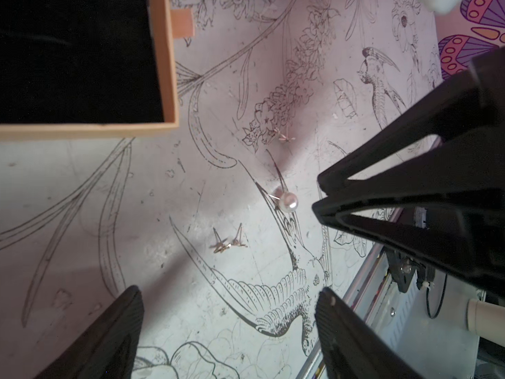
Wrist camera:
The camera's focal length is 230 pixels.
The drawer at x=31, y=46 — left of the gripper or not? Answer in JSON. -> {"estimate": true}
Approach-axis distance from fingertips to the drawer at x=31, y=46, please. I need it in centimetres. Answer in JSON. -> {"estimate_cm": 1.7}
